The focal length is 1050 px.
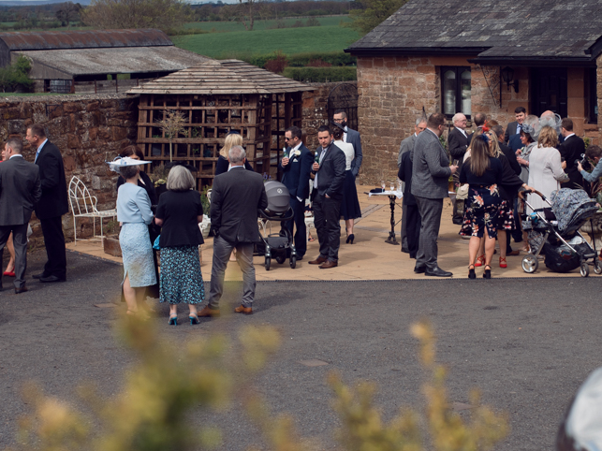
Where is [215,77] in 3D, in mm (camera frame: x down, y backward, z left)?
(-2245, -15714, 1284)

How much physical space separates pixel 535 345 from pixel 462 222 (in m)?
5.21

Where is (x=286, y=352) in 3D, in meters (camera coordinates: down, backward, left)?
(1.03, -8.73, 0.12)

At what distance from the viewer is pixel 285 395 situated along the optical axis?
24.7ft

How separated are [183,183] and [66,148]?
547 cm

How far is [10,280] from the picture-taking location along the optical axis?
12.7m

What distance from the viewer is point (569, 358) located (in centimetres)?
837

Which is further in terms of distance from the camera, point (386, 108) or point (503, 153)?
point (386, 108)

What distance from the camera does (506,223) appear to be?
11.9 m

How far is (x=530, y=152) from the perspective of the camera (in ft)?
40.8

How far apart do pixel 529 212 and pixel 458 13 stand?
1144 cm

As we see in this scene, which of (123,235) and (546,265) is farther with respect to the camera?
(546,265)

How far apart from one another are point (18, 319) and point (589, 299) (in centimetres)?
570

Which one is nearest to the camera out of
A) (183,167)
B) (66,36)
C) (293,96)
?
(183,167)

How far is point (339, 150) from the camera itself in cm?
1279

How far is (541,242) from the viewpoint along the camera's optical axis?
1222 cm

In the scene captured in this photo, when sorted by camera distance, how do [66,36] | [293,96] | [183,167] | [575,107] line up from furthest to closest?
[66,36], [575,107], [293,96], [183,167]

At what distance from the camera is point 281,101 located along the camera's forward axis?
54.6 ft

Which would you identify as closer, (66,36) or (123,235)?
(123,235)

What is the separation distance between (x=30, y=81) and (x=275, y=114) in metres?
28.1

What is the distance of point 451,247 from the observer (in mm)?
14220

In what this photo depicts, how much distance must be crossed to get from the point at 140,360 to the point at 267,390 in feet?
19.9

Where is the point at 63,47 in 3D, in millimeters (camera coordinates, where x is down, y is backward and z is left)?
(-8814, -51451, 11717)
